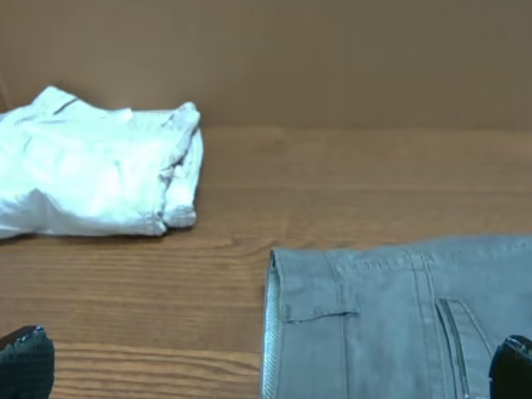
Horizontal alignment with the grey fabric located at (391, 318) requires moving which way, left or right?
Answer:
Right.
Would the hand remain short of the grey fabric following a 7 cm forward move along its axis?
Answer:
Yes.
